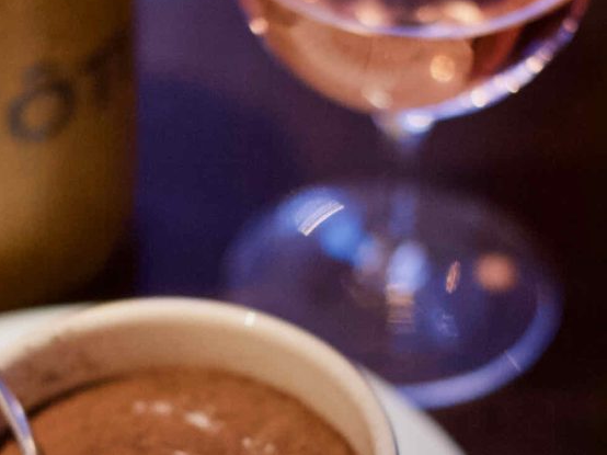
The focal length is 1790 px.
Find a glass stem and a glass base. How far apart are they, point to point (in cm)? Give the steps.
Glass stem: pixel (397, 230), depth ≈ 46.8 cm
Glass base: pixel (402, 285), depth ≈ 45.8 cm
Difference across the image ≈ 1.5 cm
Depth difference = 46.8 - 45.8 = 1.0 cm
Total distance = √(difference across the image² + depth difference²) = √(1.5² + 1.0²) = 1.8 cm
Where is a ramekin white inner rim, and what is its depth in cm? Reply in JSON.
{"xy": [150, 321], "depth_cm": 36.3}
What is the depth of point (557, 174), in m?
0.481
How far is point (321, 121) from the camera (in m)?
0.495
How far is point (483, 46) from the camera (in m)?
0.394
